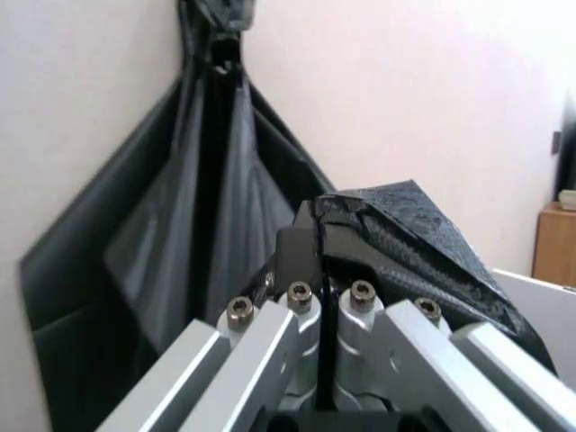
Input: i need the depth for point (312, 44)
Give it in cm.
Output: 36.6 cm
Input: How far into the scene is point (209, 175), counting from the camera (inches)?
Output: 8.9 in
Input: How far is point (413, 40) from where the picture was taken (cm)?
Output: 51.3 cm
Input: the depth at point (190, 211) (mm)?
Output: 200 mm
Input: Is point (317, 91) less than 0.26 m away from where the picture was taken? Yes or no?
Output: No
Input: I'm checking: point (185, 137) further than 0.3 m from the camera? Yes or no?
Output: No
